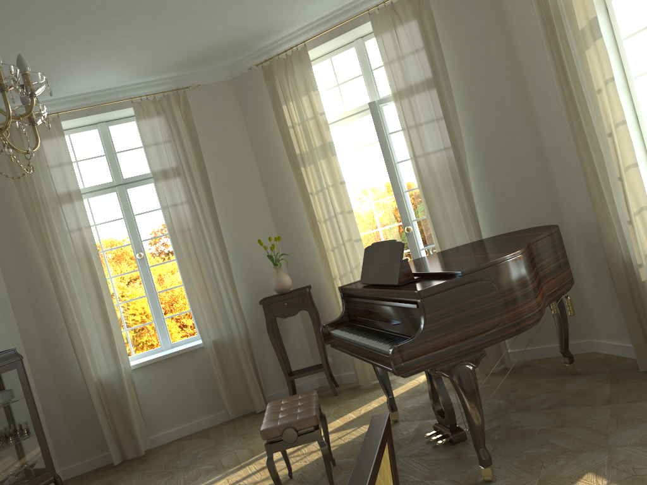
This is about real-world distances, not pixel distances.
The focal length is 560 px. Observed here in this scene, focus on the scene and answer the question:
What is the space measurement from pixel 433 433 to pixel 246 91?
397cm

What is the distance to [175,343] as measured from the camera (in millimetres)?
6053

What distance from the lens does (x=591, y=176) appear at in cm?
402

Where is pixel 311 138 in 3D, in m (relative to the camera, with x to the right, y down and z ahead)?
(-0.12, -1.03, 5.55)

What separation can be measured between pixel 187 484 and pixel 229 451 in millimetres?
546

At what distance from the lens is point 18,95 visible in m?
5.17

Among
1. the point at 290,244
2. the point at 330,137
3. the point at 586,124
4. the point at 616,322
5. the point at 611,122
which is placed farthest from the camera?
the point at 290,244

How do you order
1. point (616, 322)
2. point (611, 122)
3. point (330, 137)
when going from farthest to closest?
point (330, 137) > point (616, 322) > point (611, 122)

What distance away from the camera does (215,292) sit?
572 centimetres

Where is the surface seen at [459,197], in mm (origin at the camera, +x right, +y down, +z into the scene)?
(1205, -394, 4958)

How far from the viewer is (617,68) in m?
4.10

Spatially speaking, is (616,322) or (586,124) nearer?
(586,124)

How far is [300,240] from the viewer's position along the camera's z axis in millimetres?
5987

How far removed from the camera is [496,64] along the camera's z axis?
480 cm

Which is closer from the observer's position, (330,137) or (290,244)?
(330,137)

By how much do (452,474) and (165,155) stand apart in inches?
158

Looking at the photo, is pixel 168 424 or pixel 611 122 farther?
pixel 168 424

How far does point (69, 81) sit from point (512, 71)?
157 inches

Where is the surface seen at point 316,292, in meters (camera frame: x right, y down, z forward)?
(-0.07, 0.54, 5.98)

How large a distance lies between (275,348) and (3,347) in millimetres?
2543

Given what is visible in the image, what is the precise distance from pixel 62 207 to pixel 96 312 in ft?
3.48

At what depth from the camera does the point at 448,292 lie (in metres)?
3.09

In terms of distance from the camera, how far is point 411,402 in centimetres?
480
